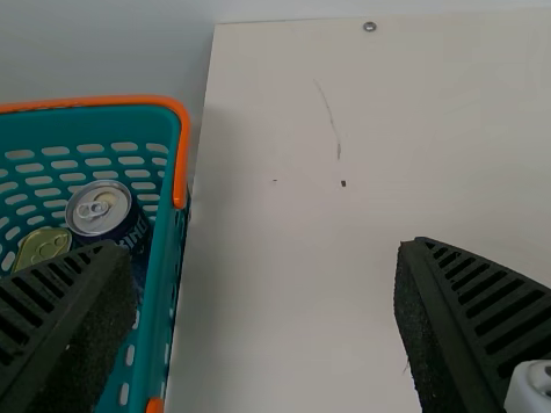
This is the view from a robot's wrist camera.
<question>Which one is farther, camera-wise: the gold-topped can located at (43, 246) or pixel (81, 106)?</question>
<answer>The gold-topped can located at (43, 246).</answer>
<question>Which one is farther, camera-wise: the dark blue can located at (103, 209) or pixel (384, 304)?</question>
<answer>The dark blue can located at (103, 209).</answer>
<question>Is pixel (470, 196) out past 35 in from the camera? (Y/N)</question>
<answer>N.</answer>
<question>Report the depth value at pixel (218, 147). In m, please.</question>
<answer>Roughly 0.416 m.</answer>
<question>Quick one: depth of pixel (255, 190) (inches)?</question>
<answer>Roughly 15.3 in.</answer>
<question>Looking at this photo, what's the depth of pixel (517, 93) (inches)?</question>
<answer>Roughly 16.5 in.</answer>
